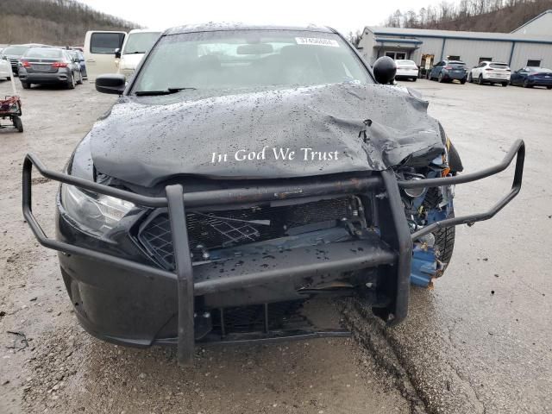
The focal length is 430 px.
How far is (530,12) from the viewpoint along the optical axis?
236 ft

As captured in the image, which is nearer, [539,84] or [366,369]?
[366,369]

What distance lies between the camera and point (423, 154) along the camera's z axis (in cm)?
200

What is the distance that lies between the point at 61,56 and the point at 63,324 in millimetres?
16183

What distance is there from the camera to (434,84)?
27656mm

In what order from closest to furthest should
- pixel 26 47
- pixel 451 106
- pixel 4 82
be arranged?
1. pixel 451 106
2. pixel 4 82
3. pixel 26 47

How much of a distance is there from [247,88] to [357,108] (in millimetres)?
857

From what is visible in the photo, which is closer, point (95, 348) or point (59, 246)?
point (59, 246)

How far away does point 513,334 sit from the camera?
2.47m

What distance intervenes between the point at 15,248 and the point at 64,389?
186cm

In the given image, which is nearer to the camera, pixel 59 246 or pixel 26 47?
pixel 59 246

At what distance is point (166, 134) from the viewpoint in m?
1.92

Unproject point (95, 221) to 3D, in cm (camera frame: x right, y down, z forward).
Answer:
(-75, 6, 180)

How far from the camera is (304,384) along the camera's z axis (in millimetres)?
2070

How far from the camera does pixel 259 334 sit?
1.79m

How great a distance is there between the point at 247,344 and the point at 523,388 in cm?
135

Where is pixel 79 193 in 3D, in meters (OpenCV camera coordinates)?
(-0.86, -0.06, 1.90)

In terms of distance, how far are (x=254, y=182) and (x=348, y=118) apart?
0.63 meters

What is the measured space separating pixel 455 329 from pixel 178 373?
1.58 metres

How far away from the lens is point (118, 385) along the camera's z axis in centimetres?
206

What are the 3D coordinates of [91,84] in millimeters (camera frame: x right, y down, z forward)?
(-7995, -5299, 18750)

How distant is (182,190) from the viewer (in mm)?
1603

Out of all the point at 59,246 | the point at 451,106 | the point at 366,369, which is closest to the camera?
the point at 59,246
